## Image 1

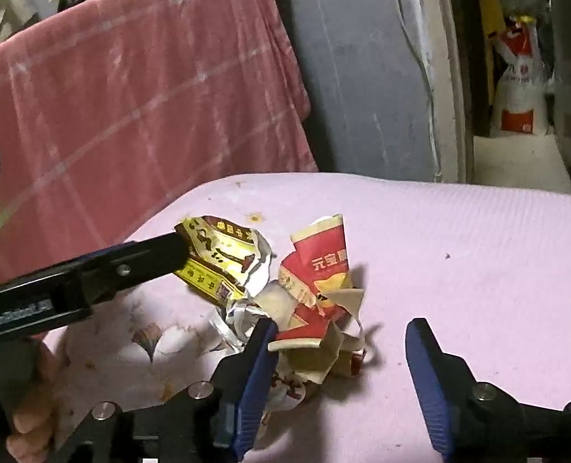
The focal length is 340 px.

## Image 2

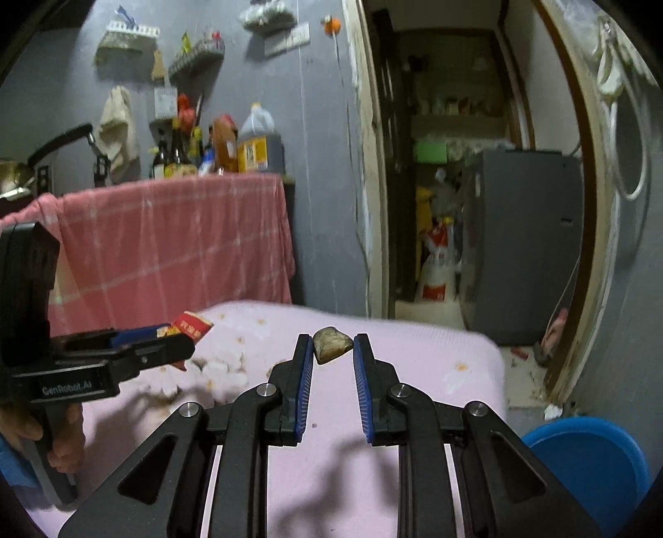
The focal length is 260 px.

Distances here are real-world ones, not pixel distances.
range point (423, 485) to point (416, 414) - 0.025 meters.
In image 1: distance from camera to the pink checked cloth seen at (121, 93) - 0.306 meters.
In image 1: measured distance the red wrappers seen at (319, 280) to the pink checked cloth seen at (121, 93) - 0.296 meters.
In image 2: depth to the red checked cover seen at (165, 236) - 0.364 meters.
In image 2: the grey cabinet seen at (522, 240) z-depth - 0.777 meters.
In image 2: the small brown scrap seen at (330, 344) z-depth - 0.119 meters.
